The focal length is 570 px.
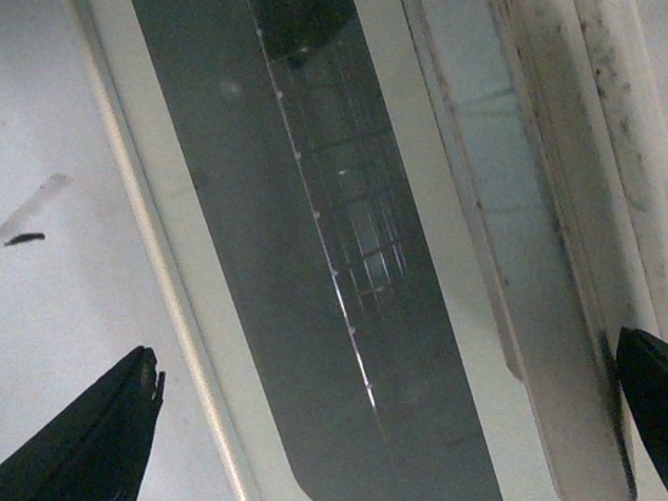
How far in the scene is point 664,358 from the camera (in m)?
0.091

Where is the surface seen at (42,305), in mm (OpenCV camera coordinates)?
(-112, 21, 216)

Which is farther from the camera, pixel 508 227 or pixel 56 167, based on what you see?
pixel 56 167

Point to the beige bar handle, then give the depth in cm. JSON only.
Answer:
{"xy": [532, 261], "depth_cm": 9.2}

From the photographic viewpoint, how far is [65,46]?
0.232 m

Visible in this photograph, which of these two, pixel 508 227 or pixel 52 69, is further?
pixel 52 69

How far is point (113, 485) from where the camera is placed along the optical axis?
84mm

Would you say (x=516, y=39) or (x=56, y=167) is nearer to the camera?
(x=516, y=39)

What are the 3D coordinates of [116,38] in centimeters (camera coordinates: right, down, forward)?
(-7.8, -7.7, 20.0)

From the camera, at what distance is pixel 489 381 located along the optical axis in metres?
0.129

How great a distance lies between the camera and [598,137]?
3.94 inches

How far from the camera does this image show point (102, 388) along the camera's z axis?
0.282ft

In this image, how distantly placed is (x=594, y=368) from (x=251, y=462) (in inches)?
6.60

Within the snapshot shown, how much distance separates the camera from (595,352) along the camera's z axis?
92mm

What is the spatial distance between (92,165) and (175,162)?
0.176 feet

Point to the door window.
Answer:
(290,203)

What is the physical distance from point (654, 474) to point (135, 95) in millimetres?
190

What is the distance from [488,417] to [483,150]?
7.0 centimetres

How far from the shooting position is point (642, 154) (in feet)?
0.329
